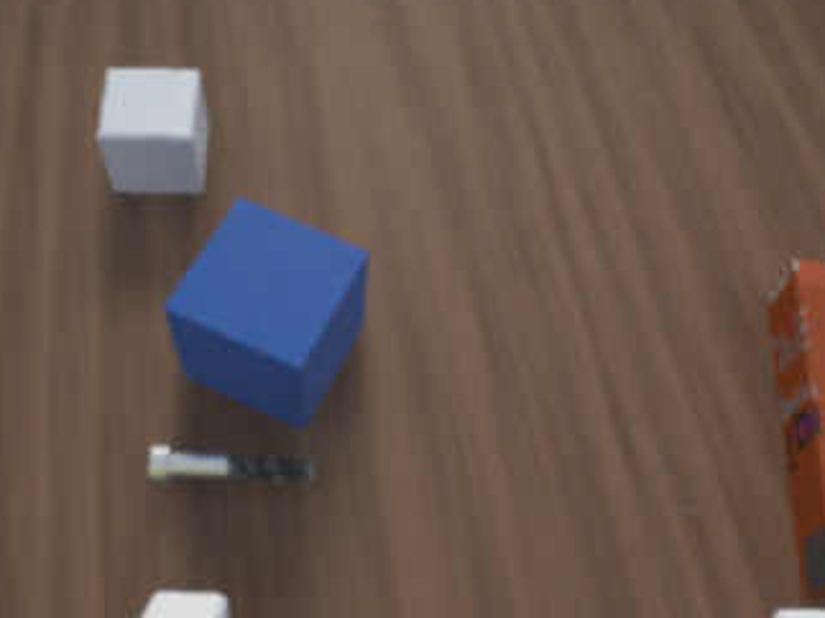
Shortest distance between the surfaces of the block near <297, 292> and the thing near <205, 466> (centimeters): 0.9
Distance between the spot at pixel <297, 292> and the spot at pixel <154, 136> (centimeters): 6.7
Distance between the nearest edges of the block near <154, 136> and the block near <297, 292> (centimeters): 3.0
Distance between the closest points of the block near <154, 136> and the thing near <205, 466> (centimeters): 7.8
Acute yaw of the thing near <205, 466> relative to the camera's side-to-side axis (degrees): 0
